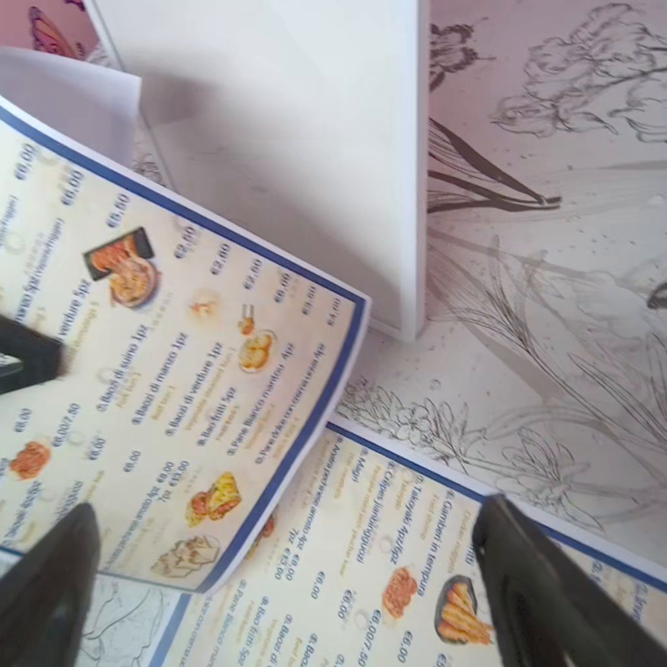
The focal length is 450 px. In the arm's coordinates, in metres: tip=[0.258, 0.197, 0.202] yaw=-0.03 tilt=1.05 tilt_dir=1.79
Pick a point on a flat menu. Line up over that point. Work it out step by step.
Flat menu: pixel (353, 573)
Where the gripper would land: (428, 549)
Offset right in the image ≈ -0.045 m
Offset up in the image ≈ -0.011 m
Image right, in the arm's axes = (cos(yaw), sin(yaw)) = (cos(-0.03), sin(-0.03)) = (1.000, -0.030)
Image up, in the arm's axes = (-sin(yaw), cos(yaw)) = (0.030, 1.000)
Move = offset right × image right + offset up × image up = -0.045 × (1.000, -0.030) + (-0.011) × (0.030, 1.000) = (-0.045, -0.010) m
Goal = tip + move = (0.258, 0.197) + (-0.045, -0.010) = (0.213, 0.187) m
Length of the move = √((-0.045)² + (-0.010)²) = 0.046 m
Lined up before the move (within 0.02 m)? 0.046 ≥ 0.02, so no
